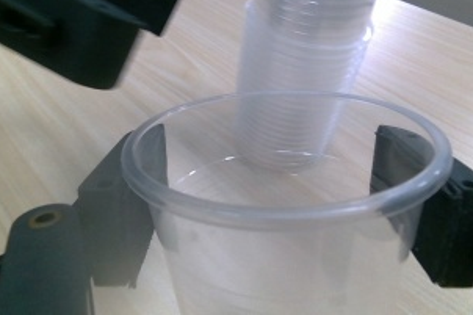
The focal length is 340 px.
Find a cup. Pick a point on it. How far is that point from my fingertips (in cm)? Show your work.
Where the fingertips would meet: at (267, 152), depth ~ 11.2 cm
Cup: at (285, 240), depth ~ 5.9 cm
Ahead = object depth - fingertip depth = 5.9 - 11.2 = -5.3 cm
Right of the fingertips ~ -0.1 cm
Down from the fingertips ~ 1.1 cm
Distance = sqrt(ahead**2 + right**2 + down**2) = sqrt((-5.3)**2 + (-0.1)**2 + 1.1**2) = 5.4 cm
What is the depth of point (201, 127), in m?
0.119
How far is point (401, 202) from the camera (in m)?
0.063
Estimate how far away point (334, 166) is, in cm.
13.5
